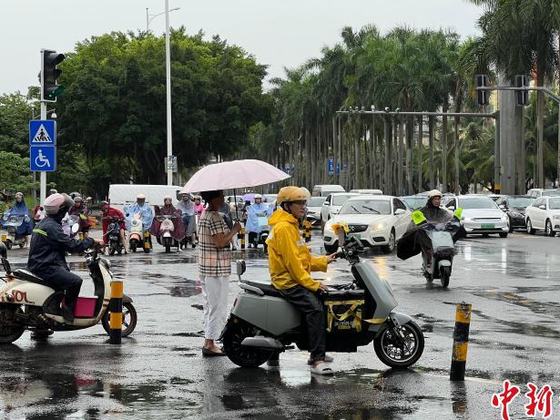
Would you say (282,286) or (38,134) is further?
(38,134)

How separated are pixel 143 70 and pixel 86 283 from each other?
4614 cm

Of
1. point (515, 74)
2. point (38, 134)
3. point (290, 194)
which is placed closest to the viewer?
point (290, 194)

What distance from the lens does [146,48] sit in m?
68.5

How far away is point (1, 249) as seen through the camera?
513 inches

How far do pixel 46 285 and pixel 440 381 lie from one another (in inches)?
188

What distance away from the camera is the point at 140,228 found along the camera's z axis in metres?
30.7

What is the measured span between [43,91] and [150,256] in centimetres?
1072

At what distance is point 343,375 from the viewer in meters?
10.2

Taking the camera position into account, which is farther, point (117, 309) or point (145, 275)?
point (145, 275)

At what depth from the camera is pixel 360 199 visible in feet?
109

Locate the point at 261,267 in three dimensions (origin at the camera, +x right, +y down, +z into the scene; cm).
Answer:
(-39, 122, 2415)

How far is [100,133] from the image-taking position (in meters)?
65.8

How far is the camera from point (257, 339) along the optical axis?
1030 cm

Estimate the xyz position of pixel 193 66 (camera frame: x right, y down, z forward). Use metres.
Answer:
(-5.17, -8.54, 68.03)

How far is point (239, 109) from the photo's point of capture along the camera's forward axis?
67.6m

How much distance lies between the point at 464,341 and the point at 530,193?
4167cm

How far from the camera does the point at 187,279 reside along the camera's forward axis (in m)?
21.3

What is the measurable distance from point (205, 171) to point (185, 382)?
264 cm

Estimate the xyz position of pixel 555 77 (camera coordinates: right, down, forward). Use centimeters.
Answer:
(1489, -713, 6128)

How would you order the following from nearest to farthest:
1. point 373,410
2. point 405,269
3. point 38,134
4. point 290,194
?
point 373,410 < point 290,194 < point 38,134 < point 405,269

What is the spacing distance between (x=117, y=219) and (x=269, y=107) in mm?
40711
